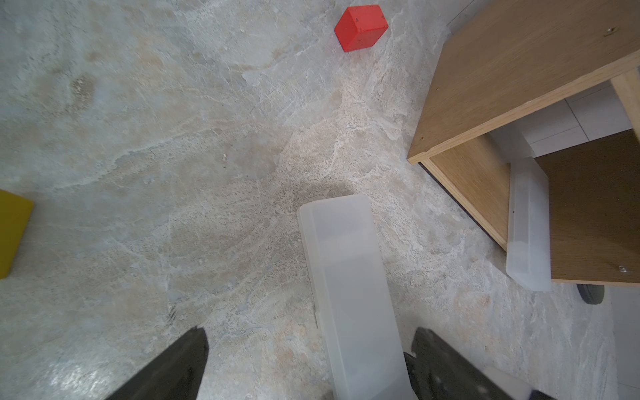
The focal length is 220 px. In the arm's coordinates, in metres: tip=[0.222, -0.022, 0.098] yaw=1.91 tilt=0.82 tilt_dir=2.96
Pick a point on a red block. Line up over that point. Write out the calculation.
Red block: pixel (361, 27)
Spot straight below the gripper: (256, 302)
Gap right in the image ≈ 0.094 m
Gap up in the image ≈ 0.265 m
Image right, in the arm's axes = (cos(yaw), sin(yaw)) = (cos(1.91), sin(1.91)) = (-0.333, 0.943)
Image up, in the arm's axes = (-sin(yaw), cos(yaw)) = (-0.943, -0.333)
Move = gap right × image right + gap up × image up = 0.094 × (-0.333, 0.943) + 0.265 × (-0.943, -0.333) = (-0.281, 0.000) m
New position = tip + move = (0.222, -0.022) + (-0.281, 0.000) = (-0.059, -0.022) m
Distance to move = √((-0.281)² + 0.000²) = 0.281 m
Already lined up (within 0.02 m)? 0.281 ≥ 0.02, so no
